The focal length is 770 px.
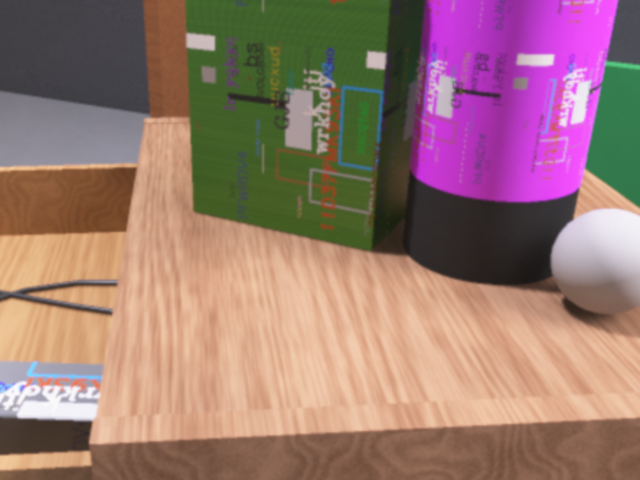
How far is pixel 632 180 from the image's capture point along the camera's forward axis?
85.2 centimetres

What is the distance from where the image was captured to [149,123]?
0.568 metres

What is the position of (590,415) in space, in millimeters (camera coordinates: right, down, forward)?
(90, 59, 267)

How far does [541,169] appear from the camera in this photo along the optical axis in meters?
0.331

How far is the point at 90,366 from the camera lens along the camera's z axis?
34.8 centimetres

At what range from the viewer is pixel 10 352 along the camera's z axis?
42.5 cm

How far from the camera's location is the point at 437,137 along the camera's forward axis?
0.340m

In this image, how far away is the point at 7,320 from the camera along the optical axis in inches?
17.97

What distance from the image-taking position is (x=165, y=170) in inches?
18.73

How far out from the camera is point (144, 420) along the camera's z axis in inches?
9.90
